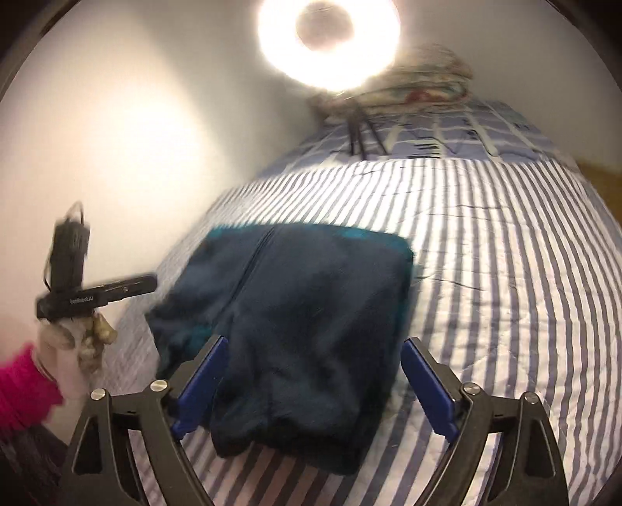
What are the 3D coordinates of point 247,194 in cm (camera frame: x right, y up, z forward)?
(-16.2, 17.9, 58.6)

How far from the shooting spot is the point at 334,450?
0.132m

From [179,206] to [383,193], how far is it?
0.542m

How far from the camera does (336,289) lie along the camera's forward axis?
0.188 meters

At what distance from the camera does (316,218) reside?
38.0 cm

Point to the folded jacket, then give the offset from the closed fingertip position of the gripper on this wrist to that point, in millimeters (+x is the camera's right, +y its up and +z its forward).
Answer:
[311,311], offset (0, -1, 54)

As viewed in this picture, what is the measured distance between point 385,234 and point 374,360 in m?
0.115

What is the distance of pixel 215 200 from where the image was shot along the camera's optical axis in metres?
0.682

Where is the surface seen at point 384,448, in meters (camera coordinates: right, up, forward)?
(0.055, -0.136, 0.131)

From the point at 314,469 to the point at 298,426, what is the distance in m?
0.057

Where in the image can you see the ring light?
(331,35)

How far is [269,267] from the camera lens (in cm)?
22.5

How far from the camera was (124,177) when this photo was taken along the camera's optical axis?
0.449 metres

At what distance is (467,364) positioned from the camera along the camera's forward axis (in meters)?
0.147

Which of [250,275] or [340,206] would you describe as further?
[340,206]

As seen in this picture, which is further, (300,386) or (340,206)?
(340,206)

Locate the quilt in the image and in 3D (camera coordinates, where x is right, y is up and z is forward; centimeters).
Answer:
(505,272), at (19.4, -0.9, 17.9)

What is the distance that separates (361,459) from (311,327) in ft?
0.374

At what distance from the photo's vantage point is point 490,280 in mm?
184
